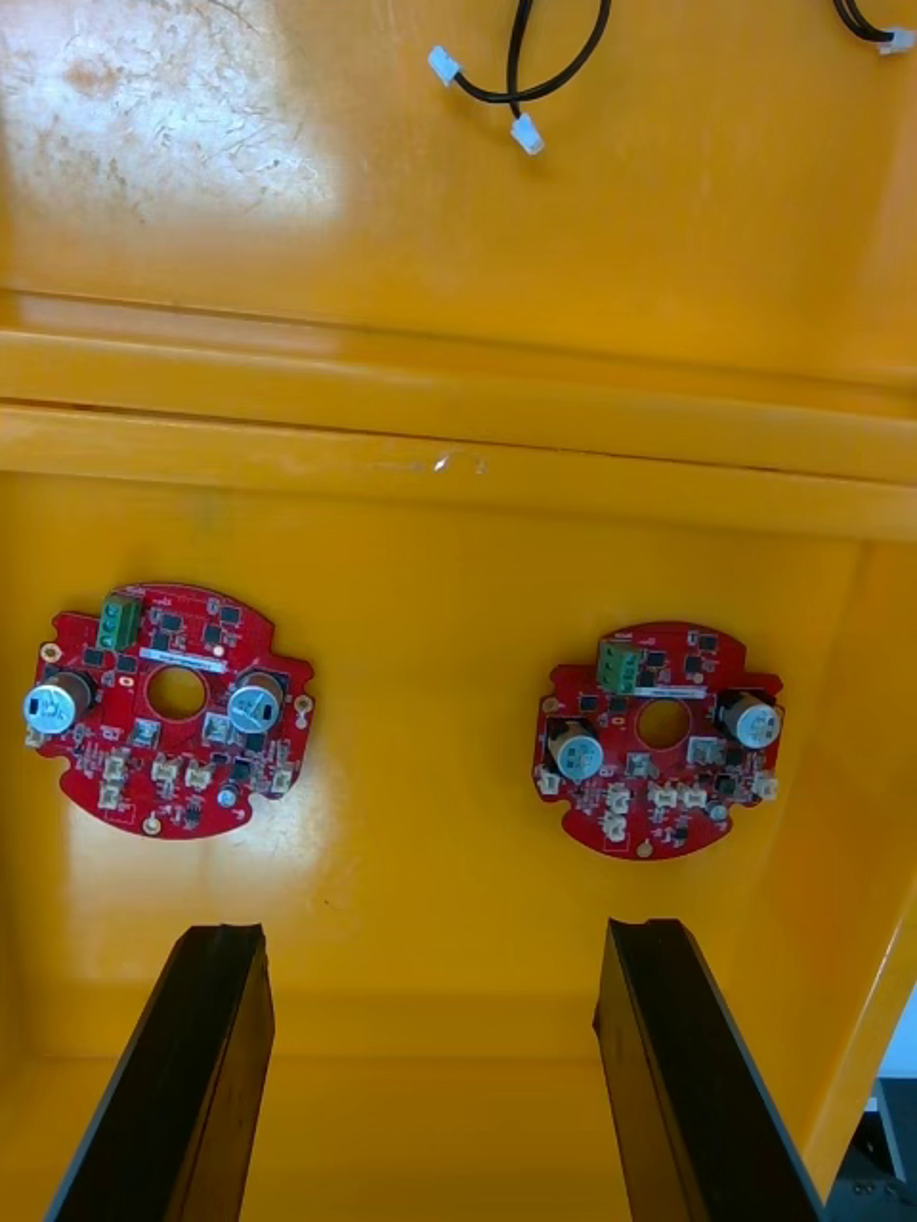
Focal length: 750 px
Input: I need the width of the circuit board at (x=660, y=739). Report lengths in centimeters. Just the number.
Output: 9.1
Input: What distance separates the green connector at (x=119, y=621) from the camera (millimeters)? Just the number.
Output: 238
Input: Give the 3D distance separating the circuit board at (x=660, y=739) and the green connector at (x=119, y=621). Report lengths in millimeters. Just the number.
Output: 191
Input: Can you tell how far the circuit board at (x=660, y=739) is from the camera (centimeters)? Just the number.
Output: 27.4
